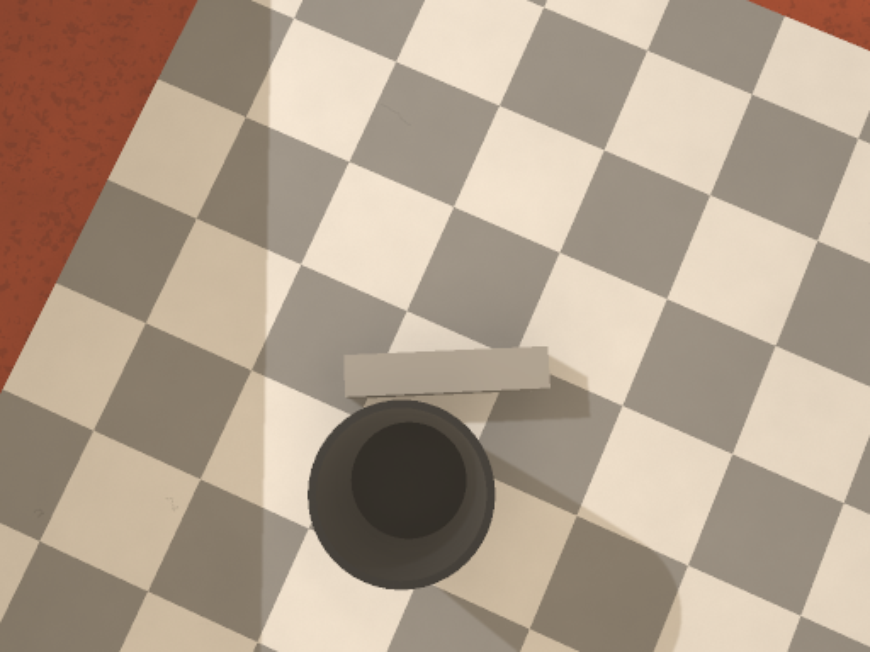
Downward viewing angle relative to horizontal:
83 deg
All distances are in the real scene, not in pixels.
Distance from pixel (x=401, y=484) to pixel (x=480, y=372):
6 centimeters
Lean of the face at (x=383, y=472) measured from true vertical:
90 deg
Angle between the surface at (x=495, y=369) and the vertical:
90 deg
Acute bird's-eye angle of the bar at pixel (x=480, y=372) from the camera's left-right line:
3 deg
